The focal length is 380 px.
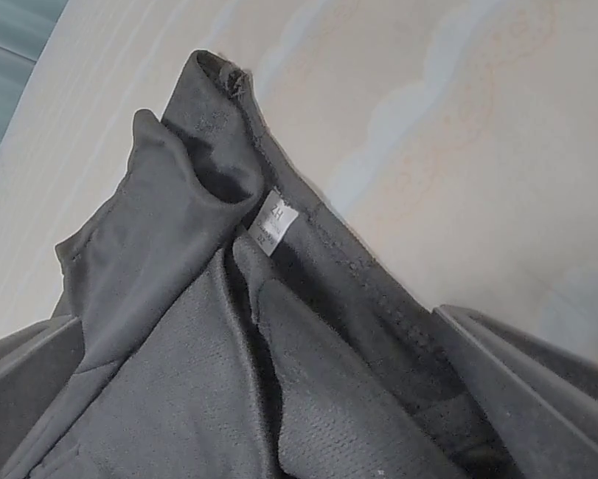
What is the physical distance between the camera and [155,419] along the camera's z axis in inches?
6.68

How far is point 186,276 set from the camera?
166 mm

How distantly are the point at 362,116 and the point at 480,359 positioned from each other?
87 millimetres

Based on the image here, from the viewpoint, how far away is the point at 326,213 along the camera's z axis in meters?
0.136

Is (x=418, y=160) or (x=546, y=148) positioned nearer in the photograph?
(x=546, y=148)

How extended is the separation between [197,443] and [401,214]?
0.119 m

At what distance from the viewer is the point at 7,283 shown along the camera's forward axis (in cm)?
51.2

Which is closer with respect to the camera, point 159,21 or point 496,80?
point 496,80

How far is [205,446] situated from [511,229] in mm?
132

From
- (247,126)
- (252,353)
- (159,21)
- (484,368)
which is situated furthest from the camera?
(159,21)

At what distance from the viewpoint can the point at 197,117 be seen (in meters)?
0.188

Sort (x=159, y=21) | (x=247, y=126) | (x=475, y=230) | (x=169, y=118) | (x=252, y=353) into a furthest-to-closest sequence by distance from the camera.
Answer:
1. (x=159, y=21)
2. (x=169, y=118)
3. (x=247, y=126)
4. (x=252, y=353)
5. (x=475, y=230)

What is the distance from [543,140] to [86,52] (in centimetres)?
57.4

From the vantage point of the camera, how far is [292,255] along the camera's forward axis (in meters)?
0.145

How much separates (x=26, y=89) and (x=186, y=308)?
1310 mm

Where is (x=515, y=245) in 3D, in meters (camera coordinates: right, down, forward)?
(0.056, 0.004, 0.096)

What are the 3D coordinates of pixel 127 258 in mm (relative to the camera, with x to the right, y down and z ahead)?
(-96, 14, 207)

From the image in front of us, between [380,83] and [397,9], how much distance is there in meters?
0.031

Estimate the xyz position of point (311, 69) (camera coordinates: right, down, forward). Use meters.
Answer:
(0.007, -0.071, 0.152)

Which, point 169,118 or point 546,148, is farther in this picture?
point 169,118

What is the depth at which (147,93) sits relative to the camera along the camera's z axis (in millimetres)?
264

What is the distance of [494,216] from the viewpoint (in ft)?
0.329

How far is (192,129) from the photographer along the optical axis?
0.622 ft
